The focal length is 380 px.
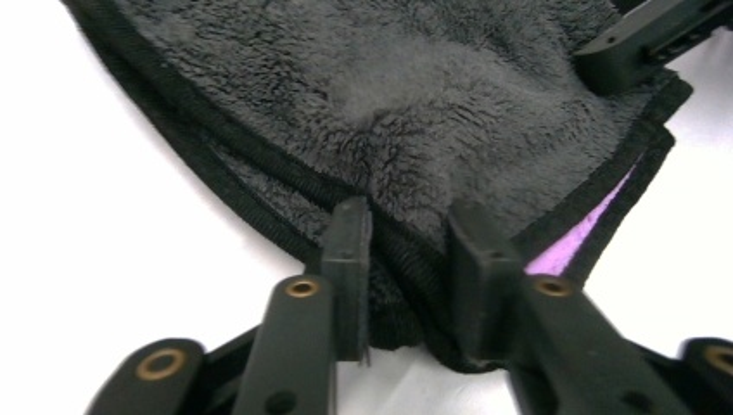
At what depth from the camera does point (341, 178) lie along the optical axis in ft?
0.317

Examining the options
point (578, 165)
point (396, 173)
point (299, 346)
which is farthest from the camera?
point (578, 165)

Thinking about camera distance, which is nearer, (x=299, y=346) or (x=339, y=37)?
(x=299, y=346)

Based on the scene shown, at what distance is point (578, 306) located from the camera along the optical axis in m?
0.060

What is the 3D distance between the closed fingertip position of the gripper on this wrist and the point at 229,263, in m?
0.055

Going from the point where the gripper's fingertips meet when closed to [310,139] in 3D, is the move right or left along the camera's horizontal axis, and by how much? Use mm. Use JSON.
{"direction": "left", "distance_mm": 24}

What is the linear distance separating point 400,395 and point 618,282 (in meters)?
0.088

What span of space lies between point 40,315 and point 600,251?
0.556ft

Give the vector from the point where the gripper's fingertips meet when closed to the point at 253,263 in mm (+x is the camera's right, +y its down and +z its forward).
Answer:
(-46, 10, 6)

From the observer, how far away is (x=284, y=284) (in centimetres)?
7.0

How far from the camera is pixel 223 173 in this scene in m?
0.101

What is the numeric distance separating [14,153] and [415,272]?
0.139 m

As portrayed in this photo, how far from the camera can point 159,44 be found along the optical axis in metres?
0.103

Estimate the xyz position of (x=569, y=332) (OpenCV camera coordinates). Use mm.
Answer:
(30, 18, 55)

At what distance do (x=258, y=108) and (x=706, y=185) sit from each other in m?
0.180

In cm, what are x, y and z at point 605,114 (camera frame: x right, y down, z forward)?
(8.3, -3.2, 13.0)

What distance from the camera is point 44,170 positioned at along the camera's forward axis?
0.124m

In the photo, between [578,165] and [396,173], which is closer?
[396,173]

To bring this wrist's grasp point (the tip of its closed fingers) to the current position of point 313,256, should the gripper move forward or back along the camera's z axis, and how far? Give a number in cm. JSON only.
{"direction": "back", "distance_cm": 1.9}

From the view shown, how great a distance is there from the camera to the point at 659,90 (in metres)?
0.141

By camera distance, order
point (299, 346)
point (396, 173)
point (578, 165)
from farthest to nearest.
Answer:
point (578, 165) > point (396, 173) > point (299, 346)

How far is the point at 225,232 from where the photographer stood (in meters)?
0.123

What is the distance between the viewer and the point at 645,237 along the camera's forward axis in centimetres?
14.2

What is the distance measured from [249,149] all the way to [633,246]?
140 mm

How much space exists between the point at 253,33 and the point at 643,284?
15.7 cm

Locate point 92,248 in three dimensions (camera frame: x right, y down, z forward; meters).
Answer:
(-0.085, 0.013, 0.116)
